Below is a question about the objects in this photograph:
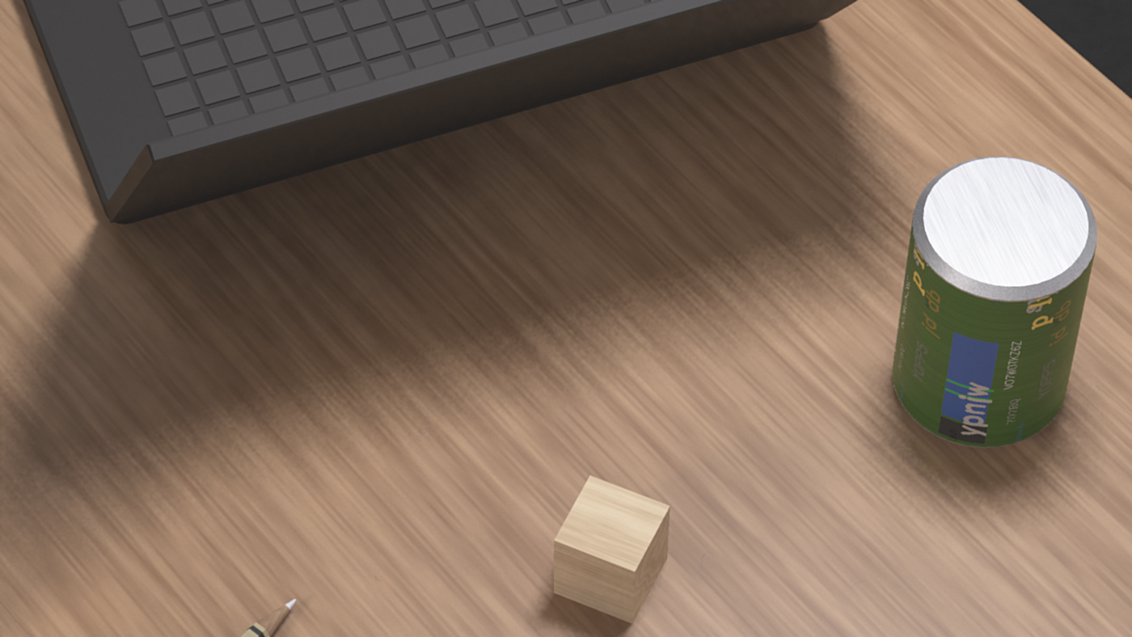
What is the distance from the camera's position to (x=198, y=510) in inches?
57.10

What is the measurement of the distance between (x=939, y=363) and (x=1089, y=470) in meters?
0.09

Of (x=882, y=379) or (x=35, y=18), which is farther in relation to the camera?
(x=35, y=18)

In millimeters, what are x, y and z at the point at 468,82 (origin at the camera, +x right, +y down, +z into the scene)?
(-39, -93, 1390)

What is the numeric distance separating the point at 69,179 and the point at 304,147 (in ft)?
0.50

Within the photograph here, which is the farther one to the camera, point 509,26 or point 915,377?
point 509,26

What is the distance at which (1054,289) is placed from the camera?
1.39 m

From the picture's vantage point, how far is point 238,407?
1482 millimetres

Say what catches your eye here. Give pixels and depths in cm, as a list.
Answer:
- can [992,301]: 138.6 cm

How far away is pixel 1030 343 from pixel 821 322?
12.7 centimetres

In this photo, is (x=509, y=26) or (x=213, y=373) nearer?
(x=213, y=373)

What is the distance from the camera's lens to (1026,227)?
140.2 cm

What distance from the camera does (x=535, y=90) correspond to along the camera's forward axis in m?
1.51

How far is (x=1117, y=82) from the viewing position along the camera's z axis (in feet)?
9.11

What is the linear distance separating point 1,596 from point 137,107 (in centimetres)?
25.4

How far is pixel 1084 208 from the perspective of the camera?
4.621 ft

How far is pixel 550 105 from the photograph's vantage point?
158.4cm

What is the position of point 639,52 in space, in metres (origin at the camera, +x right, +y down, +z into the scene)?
(0.031, -0.113, 1.484)
